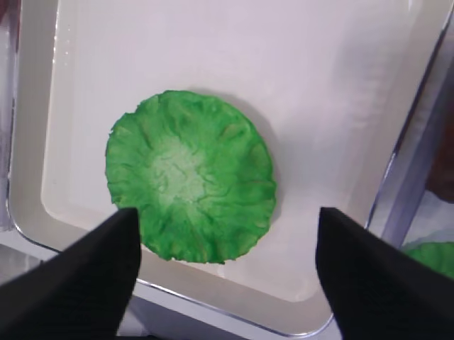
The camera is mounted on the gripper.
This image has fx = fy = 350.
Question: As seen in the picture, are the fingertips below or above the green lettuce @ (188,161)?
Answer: In the picture, the fingertips are below the green lettuce @ (188,161).

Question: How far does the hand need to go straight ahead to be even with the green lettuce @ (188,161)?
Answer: The green lettuce @ (188,161): 4.1 inches.

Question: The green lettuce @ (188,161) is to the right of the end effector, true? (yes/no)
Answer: no

